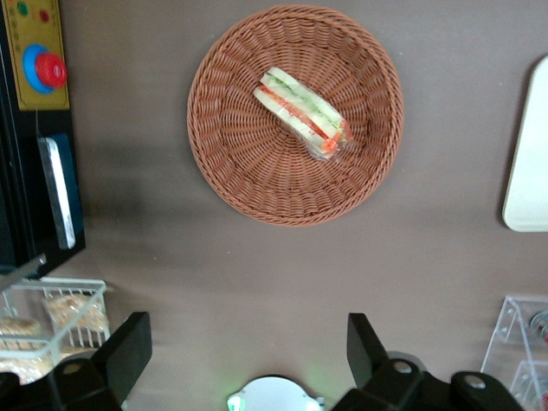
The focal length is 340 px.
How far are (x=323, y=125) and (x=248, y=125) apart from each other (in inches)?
5.77

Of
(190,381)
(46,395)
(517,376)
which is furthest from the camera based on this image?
(190,381)

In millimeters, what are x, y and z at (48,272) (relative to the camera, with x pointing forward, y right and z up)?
(480, -325, -97)

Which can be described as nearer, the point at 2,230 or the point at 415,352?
the point at 2,230

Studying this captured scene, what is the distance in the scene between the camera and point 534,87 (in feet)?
1.54

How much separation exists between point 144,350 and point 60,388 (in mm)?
48

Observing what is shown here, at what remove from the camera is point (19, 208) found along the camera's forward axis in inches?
16.84

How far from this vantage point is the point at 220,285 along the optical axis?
61.6 cm

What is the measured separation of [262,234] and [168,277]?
0.20 metres

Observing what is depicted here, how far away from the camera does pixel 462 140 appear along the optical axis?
506mm

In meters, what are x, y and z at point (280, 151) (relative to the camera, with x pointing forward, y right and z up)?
(0.511, 0.009, 0.081)

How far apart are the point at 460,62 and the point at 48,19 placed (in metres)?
0.56

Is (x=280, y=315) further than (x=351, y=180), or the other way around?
(x=280, y=315)

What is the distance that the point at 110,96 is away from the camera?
1.684 feet

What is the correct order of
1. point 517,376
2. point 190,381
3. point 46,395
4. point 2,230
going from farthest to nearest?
point 190,381
point 517,376
point 2,230
point 46,395

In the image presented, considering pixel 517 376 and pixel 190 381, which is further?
pixel 190 381

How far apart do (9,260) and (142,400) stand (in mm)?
457

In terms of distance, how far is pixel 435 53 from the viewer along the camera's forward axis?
1.539 feet

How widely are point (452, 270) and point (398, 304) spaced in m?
0.11

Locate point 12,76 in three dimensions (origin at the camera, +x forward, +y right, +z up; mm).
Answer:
(397, -306, 151)

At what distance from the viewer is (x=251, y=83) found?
0.48 metres

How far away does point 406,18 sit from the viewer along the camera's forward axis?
0.46 m

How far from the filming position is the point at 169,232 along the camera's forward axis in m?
0.58
